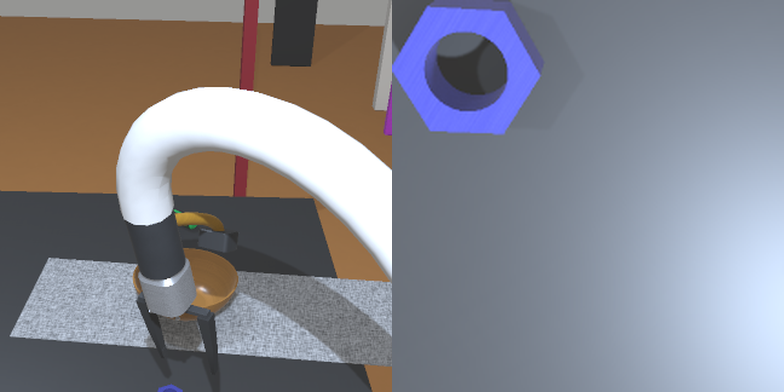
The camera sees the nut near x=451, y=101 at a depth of 221 mm.
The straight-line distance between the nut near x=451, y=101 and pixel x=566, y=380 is 99 mm.
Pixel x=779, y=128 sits 235 mm from the camera.
